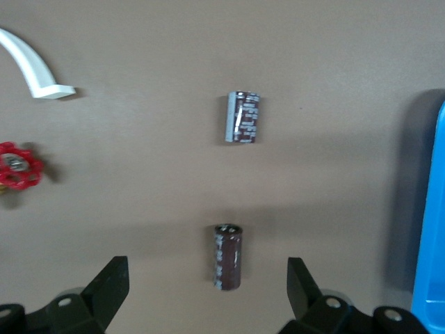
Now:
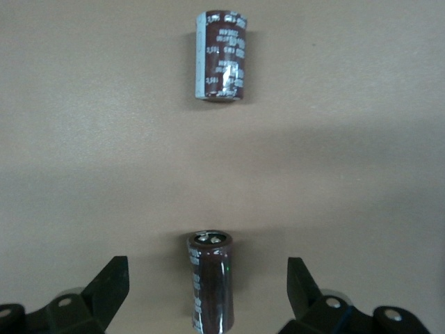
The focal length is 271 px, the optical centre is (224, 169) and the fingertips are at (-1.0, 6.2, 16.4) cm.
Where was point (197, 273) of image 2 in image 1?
[220, 250]
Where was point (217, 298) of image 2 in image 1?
[231, 267]
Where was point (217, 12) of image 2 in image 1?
[242, 92]
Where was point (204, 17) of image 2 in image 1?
[234, 94]
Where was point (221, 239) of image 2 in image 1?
[236, 229]
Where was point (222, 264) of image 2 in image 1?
[236, 245]
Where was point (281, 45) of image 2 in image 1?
[280, 108]
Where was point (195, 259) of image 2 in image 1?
[219, 242]
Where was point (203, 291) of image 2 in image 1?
[223, 262]
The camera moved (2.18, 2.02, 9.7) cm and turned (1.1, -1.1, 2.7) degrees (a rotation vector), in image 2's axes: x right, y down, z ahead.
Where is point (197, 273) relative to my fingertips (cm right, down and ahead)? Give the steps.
In image 1: (220, 250)
Lens distortion: small
Corrected for the turn = (220, 250) rotated by (-1.1, 1.1, -2.7) degrees = (229, 256)
Parallax in x = 229 - 197 = 32 px
Pixels from centre = 229 - 224 = 5 px
Depth = (focal length * move right - pixels from centre * move ahead) / parallax = (271 * 2.18 - 5 * 9.7) / 32 = (590.78 - 48.5) / 32 = 542.28 / 32 = 16.9 cm
Right of the camera = (x - centre x) * depth / focal length = (197 - 224) * 16.9 / 271 = -1.7 cm
Down from the camera = (y - centre y) * depth / focal length = (273 - 169) * 16.9 / 271 = 6.5 cm
From the fingertips = (right, down, depth) - fingertips = (-1.7, 6.5, 16.9) - (-1.0, 6.2, 16.4) = (-0.7, 0.3, 0.5) cm
Is that point where the fingertips would close? yes
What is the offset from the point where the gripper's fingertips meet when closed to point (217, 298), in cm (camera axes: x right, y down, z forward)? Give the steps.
In image 1: (231, 267)
Lens distortion: small
Corrected for the turn = (231, 267) rotated by (-1.1, 1.1, -2.7) degrees = (241, 272)
Parallax in y = 272 - 298 = -26 px
Pixels from centre = 272 - 169 = 103 px
Depth = (focal length * move down - pixels from centre * move ahead) / parallax = (271 * 2.02 - 103 * 9.7) / (-26) = (547.42 - 999.1) / (-26) = -451.68 / (-26) = 17.4 cm
Right of the camera = (x - centre x) * depth / focal length = (217 - 224) * 17.4 / 271 = -0.4 cm
Down from the camera = (y - centre y) * depth / focal length = (298 - 169) * 17.4 / 271 = 8.3 cm
From the fingertips = (right, down, depth) - fingertips = (-0.4, 8.3, 17.4) - (-1.0, 6.2, 16.4) = (0.6, 2.1, 1.0) cm
Is that point where the fingertips would close? no
